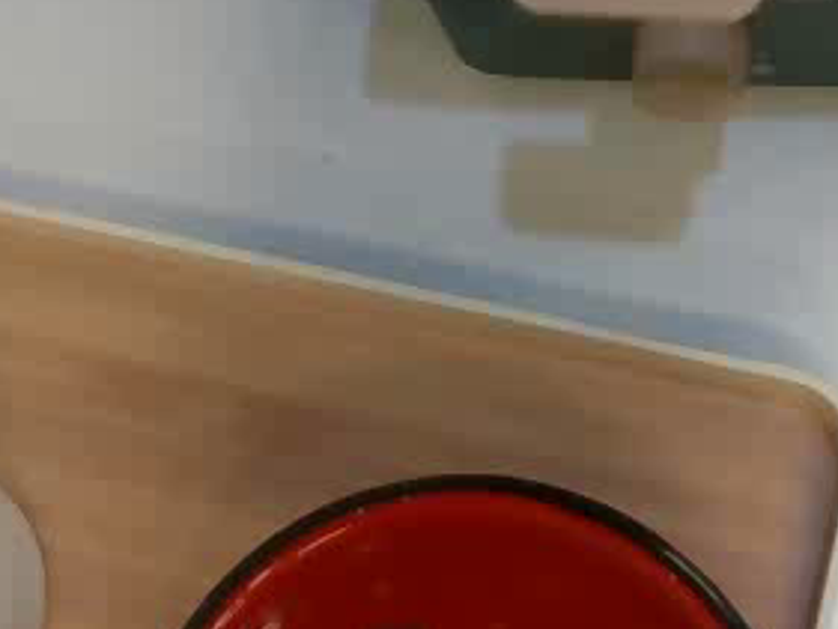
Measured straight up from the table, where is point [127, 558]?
0.0 cm

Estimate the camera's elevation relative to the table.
46.0 cm

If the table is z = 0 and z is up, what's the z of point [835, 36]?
4.4 cm

